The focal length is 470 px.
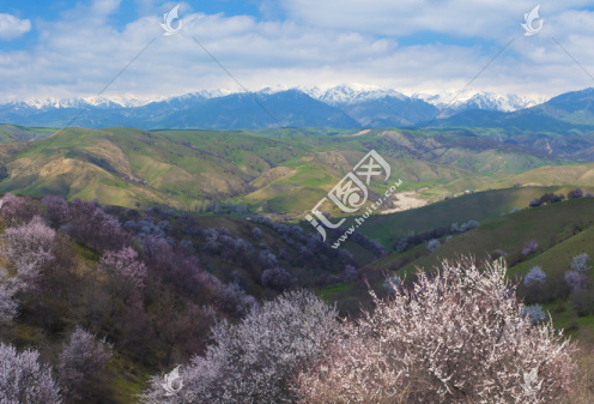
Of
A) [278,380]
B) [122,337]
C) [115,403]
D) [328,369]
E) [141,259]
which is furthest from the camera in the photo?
[141,259]

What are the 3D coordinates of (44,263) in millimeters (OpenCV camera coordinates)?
(-31018, 7753, 63583)

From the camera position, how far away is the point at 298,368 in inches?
1390

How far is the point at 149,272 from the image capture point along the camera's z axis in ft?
257

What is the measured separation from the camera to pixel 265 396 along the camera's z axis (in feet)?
115

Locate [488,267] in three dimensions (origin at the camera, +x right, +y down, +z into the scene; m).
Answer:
(9.92, 3.42, 23.12)

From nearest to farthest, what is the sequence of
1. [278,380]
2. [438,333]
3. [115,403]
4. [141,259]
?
[438,333]
[278,380]
[115,403]
[141,259]

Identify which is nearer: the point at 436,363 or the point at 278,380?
the point at 436,363

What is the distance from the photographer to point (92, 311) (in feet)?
208

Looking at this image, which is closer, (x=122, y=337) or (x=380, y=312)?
(x=380, y=312)

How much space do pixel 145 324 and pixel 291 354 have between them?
3592 cm

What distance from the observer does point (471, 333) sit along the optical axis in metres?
19.1

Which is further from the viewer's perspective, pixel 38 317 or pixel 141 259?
pixel 141 259

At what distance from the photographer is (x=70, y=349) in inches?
1988

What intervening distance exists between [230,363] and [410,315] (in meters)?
20.5

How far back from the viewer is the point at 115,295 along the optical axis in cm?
6724

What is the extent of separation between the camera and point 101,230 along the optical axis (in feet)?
276

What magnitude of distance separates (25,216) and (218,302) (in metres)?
31.0

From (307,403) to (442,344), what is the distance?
8.40m

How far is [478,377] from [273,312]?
26.1 meters

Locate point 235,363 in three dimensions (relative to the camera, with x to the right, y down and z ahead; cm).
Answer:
(-441, 1241, 3685)

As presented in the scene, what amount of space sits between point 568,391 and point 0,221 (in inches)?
2793

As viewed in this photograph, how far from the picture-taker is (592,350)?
1738 inches
